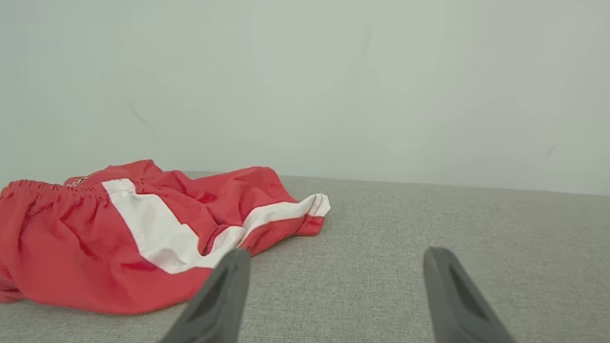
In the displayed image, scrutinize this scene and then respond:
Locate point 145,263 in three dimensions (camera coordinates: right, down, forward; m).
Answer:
(-0.106, 0.062, 0.294)

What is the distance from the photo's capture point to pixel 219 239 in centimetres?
30.7

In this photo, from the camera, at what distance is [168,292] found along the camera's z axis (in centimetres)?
27.7

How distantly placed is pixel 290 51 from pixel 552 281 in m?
0.42

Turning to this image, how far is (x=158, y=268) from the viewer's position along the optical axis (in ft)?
0.96

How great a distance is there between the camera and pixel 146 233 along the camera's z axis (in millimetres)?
321

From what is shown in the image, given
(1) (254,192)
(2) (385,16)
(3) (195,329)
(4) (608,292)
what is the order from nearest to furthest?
(3) (195,329) → (4) (608,292) → (1) (254,192) → (2) (385,16)

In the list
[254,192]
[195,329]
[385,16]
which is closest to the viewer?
[195,329]

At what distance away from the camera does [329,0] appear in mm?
562

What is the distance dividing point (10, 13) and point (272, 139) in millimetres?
379

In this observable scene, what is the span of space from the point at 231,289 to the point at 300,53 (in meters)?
0.53

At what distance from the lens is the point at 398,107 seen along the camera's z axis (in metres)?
0.60

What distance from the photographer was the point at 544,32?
54.4 centimetres

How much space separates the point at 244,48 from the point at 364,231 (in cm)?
34.1

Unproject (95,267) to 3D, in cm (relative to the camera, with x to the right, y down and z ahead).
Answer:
(-13.6, 6.3, 28.9)

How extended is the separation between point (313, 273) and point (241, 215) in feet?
0.26

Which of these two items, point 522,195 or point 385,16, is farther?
point 385,16

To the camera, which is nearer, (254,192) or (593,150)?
(254,192)

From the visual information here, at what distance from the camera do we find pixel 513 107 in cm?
58.0

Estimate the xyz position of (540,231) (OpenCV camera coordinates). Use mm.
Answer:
(197, 49, 353)

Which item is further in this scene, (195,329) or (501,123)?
(501,123)

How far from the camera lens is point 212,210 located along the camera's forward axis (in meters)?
0.34

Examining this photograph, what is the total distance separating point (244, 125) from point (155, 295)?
1.249 feet
